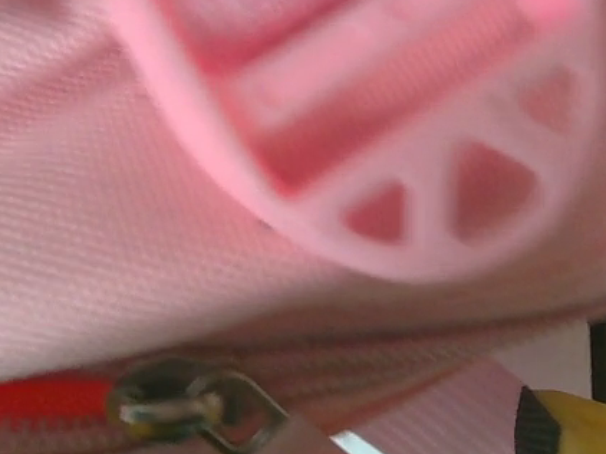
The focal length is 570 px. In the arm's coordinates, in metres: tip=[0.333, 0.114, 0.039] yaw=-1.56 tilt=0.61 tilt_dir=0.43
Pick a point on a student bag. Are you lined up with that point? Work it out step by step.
Student bag: pixel (49, 194)
Spot straight below the gripper: (376, 423)
Offset right in the picture ~ -0.032 m
Offset up in the picture ~ 0.035 m
Picture right, in the arm's axes = (cos(yaw), sin(yaw)) = (cos(-1.56), sin(-1.56)) = (0.011, -1.000)
Picture up, in the arm's axes = (-sin(yaw), cos(yaw)) = (1.000, 0.011)
Move = offset right * picture right + offset up * picture up = -0.032 * (0.011, -1.000) + 0.035 * (1.000, 0.011) = (0.035, 0.032) m
Target = tip + move = (0.333, 0.114) + (0.035, 0.032) = (0.368, 0.146) m
Length of the move = sqrt(0.035**2 + 0.032**2) = 0.047 m
Lined up (within 0.02 m)? 0.047 >= 0.02, so no
